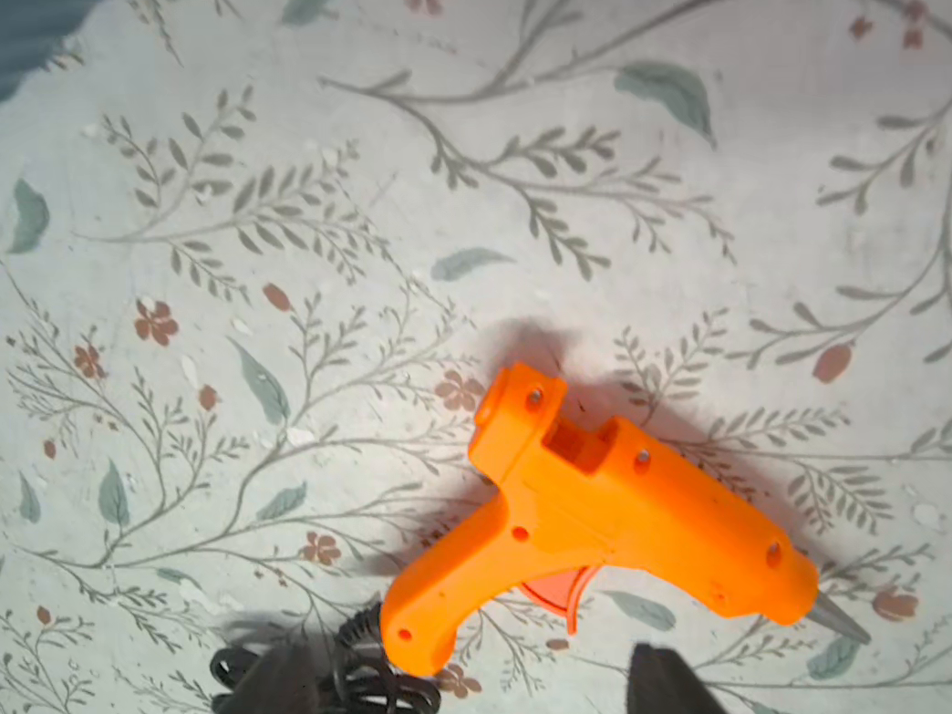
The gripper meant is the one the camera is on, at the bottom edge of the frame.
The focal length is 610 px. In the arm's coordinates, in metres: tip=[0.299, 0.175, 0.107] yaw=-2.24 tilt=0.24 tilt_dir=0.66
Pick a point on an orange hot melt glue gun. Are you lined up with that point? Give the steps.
Orange hot melt glue gun: pixel (600, 499)
Where the gripper would land: (541, 418)
Error right in the picture ≈ 0.018 m
Error up in the picture ≈ -0.021 m
Picture right, in the arm's axes = (cos(yaw), sin(yaw)) = (cos(-2.24), sin(-2.24)) = (-0.620, -0.784)
Picture up, in the arm's axes = (-sin(yaw), cos(yaw)) = (0.784, -0.620)
Move = error right × picture right + error up × picture up = 0.018 × (-0.620, -0.784) + (-0.021) × (0.784, -0.620) = (-0.028, -0.001) m
Goal = tip + move = (0.299, 0.175) + (-0.028, -0.001) = (0.271, 0.174) m
Distance to move = √((-0.028)² + (-0.001)²) = 0.028 m
Lined up (within 0.02 m)? 0.028 ≥ 0.02, so no
